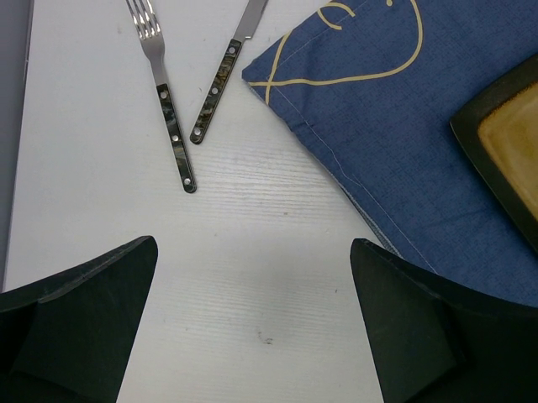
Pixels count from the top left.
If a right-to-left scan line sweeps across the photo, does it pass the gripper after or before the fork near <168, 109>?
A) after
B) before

B

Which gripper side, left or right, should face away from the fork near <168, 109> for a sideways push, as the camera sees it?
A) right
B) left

A

